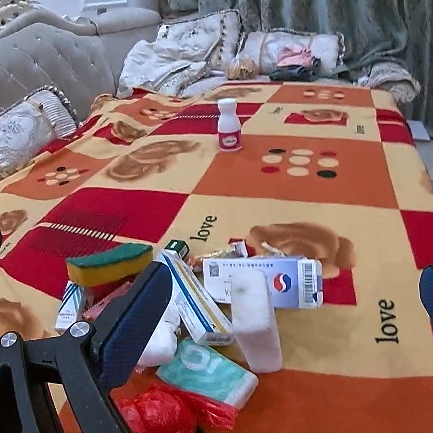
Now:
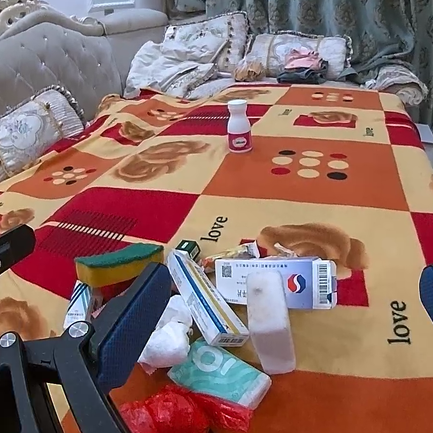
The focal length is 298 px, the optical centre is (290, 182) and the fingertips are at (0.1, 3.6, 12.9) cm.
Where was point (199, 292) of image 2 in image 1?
[187, 291]
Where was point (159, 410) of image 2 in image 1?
[147, 408]
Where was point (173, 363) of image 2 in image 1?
[161, 361]
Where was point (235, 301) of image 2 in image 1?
[222, 300]
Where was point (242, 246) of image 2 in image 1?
[230, 246]
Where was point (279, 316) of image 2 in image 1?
[263, 316]
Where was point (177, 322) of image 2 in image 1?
[165, 321]
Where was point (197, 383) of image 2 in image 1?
[185, 382]
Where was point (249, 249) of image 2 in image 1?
[237, 248]
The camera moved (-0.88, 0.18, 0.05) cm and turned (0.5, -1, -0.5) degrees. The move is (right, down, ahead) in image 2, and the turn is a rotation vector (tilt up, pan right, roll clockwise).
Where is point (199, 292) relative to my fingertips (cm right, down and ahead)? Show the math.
In image 1: (187, 291)
Lens distortion: too large to triangulate
Estimated depth: about 25.2 cm
Right of the camera: about -8.4 cm
Down from the camera: about 10.2 cm
From the fingertips = (right, down, depth) - fingertips = (-8.4, 10.2, 25.2) - (0.1, 3.6, 12.9) = (-8.5, 6.6, 12.3) cm
If I closed now, would that point be between the fingertips? no
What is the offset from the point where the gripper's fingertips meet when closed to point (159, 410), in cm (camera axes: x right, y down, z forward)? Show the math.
In image 1: (147, 408)
Lens distortion: too large to triangulate
Estimated depth: about 14.1 cm
Right of the camera: about -8.8 cm
Down from the camera: about 15.3 cm
From the fingertips = (right, down, depth) - fingertips = (-8.8, 15.3, 14.1) - (0.1, 3.6, 12.9) = (-8.9, 11.7, 1.2) cm
If I closed now, would that point be between the fingertips? no
